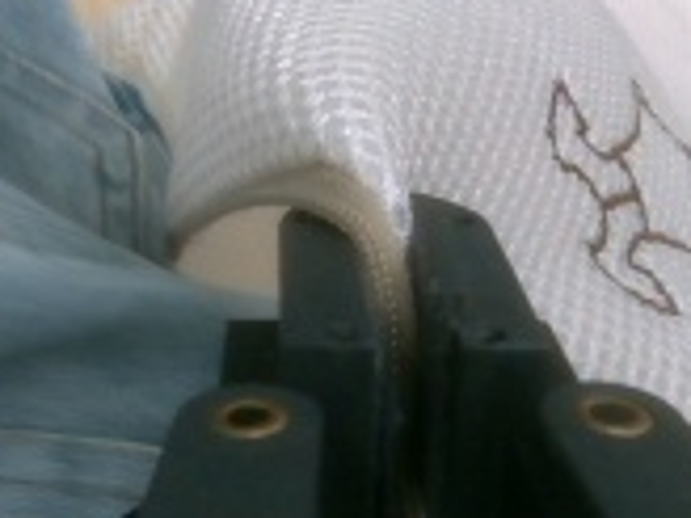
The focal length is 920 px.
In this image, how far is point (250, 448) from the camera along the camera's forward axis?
6.6 cm

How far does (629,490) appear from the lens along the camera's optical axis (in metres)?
0.06

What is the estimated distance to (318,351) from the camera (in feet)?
0.25

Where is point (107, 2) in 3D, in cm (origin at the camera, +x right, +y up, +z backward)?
(-8.3, 9.0, -31.0)

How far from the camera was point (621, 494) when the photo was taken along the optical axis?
6.2 centimetres

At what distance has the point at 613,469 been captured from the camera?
0.07 metres

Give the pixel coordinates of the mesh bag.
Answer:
(575, 18)

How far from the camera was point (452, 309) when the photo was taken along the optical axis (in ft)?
0.28

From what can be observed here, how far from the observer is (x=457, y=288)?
8.7 cm

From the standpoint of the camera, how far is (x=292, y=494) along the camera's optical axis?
0.202 ft
